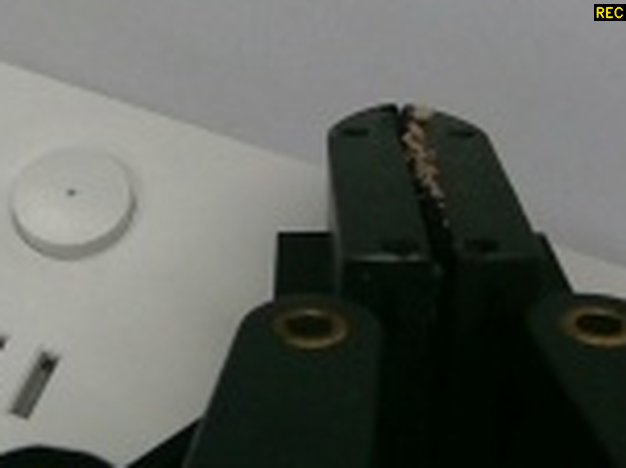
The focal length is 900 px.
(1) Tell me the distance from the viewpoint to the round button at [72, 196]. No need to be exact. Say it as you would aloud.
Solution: Eleven centimetres
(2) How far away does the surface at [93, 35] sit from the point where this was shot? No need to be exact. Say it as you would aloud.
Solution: Sixteen centimetres
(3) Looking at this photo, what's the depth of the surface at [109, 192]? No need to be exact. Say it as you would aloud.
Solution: Eleven centimetres
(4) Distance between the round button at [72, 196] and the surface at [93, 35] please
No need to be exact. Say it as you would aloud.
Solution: Six centimetres
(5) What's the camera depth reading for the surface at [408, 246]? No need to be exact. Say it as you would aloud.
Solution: Eight centimetres
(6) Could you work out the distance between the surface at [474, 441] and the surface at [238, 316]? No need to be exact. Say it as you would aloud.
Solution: Three centimetres
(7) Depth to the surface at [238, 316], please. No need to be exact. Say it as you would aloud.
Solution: Eleven centimetres
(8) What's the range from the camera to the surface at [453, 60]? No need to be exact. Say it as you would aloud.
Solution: Seventeen centimetres
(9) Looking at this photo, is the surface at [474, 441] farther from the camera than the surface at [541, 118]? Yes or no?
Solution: No
